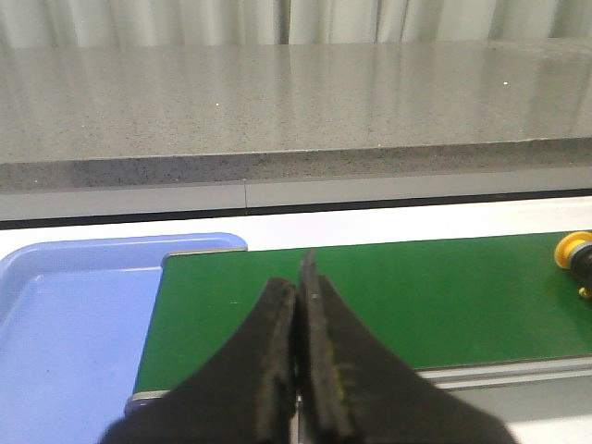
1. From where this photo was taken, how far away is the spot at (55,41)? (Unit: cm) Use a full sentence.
The z-distance from the camera to the spot at (55,41) is 107.0 centimeters.
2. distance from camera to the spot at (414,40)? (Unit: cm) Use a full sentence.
The spot at (414,40) is at a depth of 114.7 centimeters.
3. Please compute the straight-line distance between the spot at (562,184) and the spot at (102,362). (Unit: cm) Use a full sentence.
The spot at (102,362) lies at a distance from the spot at (562,184) of about 61.8 centimeters.
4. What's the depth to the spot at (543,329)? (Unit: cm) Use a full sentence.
The spot at (543,329) appears at a camera distance of 34.6 centimeters.
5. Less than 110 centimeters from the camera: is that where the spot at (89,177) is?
Yes.
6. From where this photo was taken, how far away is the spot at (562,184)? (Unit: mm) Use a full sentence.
In this image, the depth of the spot at (562,184) is roughly 643 millimeters.
